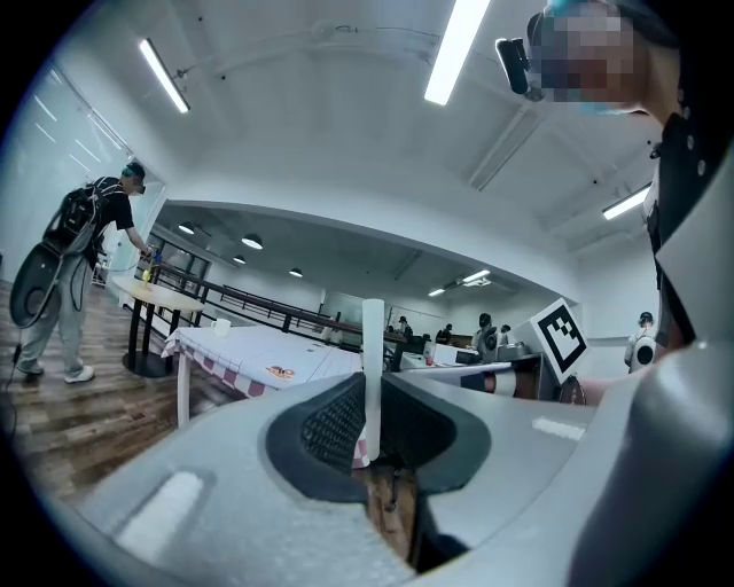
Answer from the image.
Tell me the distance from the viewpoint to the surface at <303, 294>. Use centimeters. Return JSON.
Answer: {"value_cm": 647.8}
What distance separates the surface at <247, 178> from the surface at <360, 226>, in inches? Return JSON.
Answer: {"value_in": 78.8}
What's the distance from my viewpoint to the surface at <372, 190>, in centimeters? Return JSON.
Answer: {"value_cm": 212.7}
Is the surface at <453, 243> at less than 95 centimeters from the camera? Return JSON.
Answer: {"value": false}
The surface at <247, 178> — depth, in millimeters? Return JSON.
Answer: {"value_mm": 2037}
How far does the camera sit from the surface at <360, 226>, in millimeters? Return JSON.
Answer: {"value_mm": 2011}
